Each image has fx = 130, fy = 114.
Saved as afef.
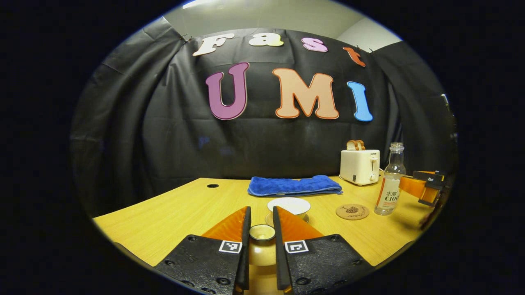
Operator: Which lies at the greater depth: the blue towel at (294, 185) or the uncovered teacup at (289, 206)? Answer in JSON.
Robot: {"estimate": "blue towel"}
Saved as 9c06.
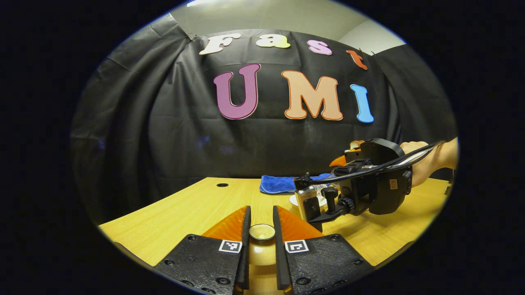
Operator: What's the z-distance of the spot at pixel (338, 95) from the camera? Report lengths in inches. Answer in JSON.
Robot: {"estimate_in": 24}
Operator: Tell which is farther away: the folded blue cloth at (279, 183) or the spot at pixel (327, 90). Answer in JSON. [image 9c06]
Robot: {"estimate": "spot at pixel (327, 90)"}
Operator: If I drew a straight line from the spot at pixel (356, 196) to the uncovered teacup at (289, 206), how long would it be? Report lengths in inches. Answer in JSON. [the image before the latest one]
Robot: {"estimate_in": 11}
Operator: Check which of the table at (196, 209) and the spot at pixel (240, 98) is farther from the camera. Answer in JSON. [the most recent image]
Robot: {"estimate": "spot at pixel (240, 98)"}
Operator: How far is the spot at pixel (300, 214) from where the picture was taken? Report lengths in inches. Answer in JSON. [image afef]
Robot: {"estimate_in": 8}
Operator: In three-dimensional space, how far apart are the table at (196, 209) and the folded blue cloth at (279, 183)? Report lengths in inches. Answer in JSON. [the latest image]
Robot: {"estimate_in": 11}
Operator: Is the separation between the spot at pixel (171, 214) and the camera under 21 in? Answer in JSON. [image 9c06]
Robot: {"estimate": true}
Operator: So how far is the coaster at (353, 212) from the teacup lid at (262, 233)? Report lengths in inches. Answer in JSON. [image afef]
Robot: {"estimate_in": 11}
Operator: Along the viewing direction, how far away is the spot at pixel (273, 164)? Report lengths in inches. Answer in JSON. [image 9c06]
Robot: {"estimate_in": 26}
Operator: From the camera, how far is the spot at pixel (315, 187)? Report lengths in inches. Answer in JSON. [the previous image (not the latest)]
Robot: {"estimate_in": 16}
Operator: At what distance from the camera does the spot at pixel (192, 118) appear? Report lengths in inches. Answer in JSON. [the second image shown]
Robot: {"estimate_in": 24}
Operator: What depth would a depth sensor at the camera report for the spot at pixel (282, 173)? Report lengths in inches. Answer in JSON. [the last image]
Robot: {"estimate_in": 26}
